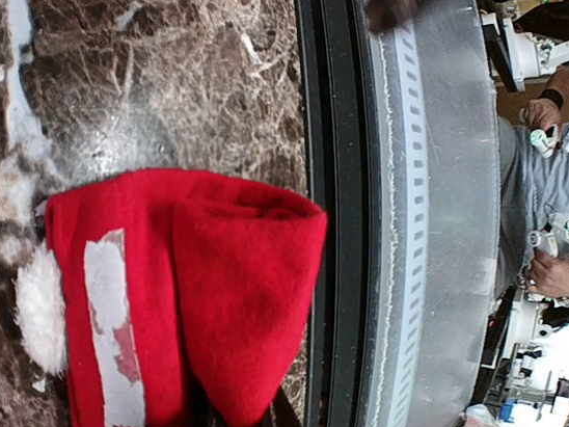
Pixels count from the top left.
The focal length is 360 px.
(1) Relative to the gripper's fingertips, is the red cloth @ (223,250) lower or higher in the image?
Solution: higher
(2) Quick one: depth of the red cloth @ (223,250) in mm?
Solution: roughly 73 mm
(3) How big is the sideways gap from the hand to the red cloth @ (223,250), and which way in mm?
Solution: left: 4 mm
